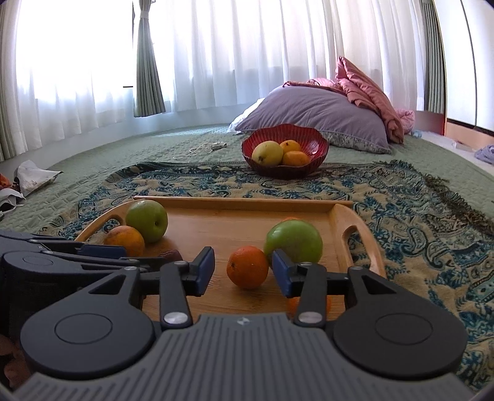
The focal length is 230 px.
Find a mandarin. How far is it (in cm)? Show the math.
Location: (248, 267)
Edges: (247, 245), (247, 289)
Size in the image = 289 - 245 = 44 px
Physical size: about 4.2 cm
Distance from the camera = focal length * physical size / size in the image = 230 * 4.2 / 44 = 22.0 cm
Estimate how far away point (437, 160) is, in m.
0.609
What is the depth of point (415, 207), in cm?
32.9
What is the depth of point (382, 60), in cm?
121.0
